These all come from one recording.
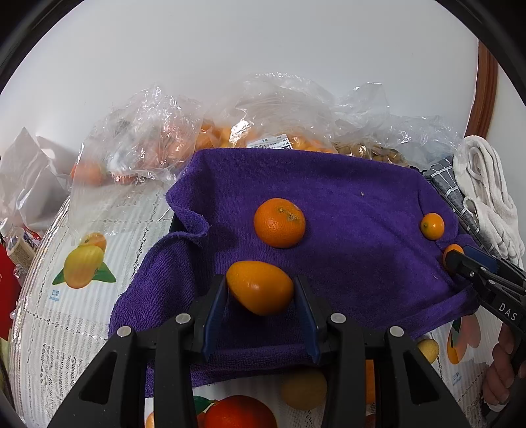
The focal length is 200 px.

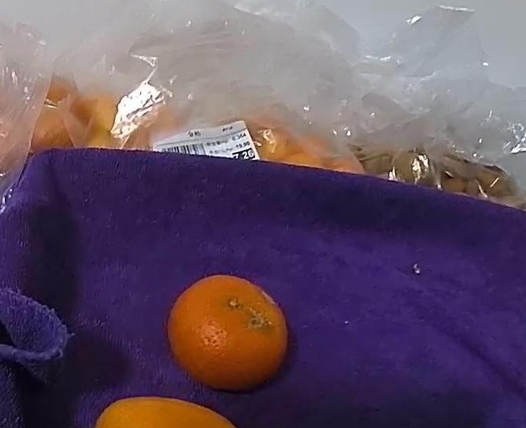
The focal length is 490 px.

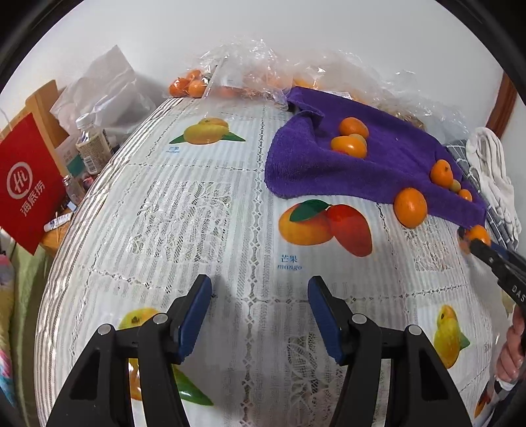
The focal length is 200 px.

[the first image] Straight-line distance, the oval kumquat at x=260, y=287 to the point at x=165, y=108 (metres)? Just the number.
0.251
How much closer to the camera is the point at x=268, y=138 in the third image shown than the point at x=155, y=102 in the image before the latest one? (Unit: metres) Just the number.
0.041
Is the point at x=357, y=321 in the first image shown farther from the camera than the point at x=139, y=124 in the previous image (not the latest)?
no
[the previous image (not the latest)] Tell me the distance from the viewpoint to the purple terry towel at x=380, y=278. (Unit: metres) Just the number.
0.243
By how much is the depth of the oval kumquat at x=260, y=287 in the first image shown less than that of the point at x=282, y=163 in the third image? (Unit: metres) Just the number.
0.053
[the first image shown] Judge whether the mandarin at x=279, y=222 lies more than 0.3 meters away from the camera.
no
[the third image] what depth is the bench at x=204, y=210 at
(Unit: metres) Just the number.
0.154
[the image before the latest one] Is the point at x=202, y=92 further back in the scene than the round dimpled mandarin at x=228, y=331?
yes
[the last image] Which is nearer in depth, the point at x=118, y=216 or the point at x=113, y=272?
point at x=113, y=272
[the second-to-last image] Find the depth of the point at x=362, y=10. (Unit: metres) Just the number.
0.347
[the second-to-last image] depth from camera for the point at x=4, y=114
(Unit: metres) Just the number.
0.226
